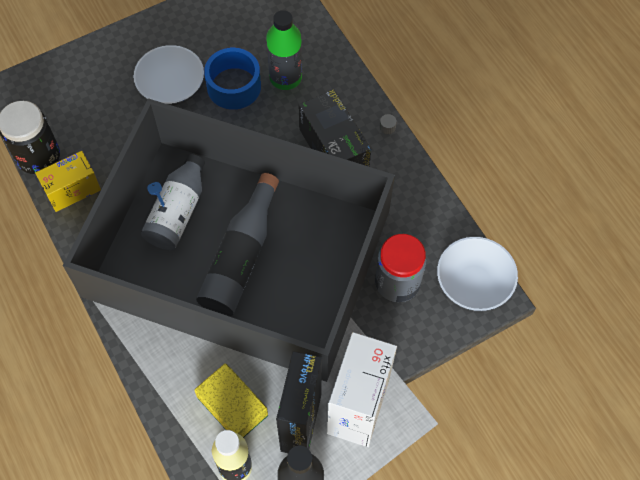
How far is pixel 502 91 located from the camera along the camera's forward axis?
2401mm

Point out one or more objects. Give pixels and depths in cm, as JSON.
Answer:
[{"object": "box", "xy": [332, 129], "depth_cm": 154.2}]

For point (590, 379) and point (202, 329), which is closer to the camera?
point (202, 329)

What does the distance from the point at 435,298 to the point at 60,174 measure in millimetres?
613

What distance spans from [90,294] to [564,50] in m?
1.48

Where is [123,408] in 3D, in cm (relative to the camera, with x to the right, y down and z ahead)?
(-41.3, 35.4, 205.8)

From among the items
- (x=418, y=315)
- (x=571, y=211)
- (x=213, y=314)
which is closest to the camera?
(x=213, y=314)

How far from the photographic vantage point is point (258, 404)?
139.0 cm

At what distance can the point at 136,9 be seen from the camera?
2.50 meters

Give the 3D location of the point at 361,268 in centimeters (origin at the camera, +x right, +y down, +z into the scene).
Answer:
(6.0, 4.1, 141.0)

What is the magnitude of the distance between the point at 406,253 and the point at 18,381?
3.455ft

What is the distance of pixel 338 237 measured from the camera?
5.062 feet

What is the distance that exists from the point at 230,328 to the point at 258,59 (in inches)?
21.12

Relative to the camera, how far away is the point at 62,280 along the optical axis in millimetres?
2181

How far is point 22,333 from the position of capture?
6.981 feet

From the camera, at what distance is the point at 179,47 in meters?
1.67

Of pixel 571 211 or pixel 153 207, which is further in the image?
pixel 571 211

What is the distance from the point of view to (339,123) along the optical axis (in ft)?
5.07
